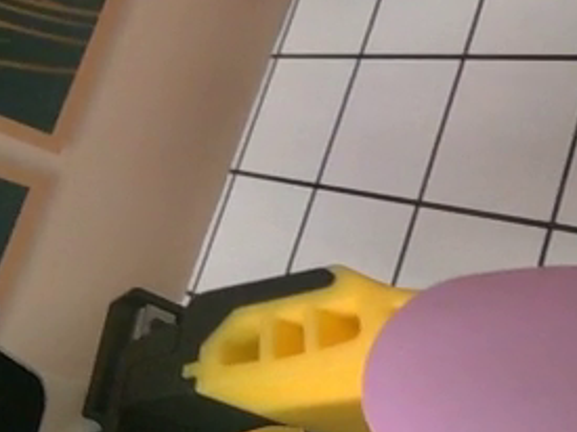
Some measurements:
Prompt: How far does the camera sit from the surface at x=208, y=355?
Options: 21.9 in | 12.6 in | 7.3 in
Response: 7.3 in

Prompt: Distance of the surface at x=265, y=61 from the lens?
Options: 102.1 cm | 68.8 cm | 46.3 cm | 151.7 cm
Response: 68.8 cm

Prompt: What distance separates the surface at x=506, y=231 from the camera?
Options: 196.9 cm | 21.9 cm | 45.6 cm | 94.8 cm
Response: 45.6 cm

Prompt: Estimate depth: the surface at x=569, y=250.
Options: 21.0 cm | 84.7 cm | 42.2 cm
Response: 42.2 cm

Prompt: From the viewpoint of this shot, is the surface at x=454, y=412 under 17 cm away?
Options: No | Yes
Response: Yes

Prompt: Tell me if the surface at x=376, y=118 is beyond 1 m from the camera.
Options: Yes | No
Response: No

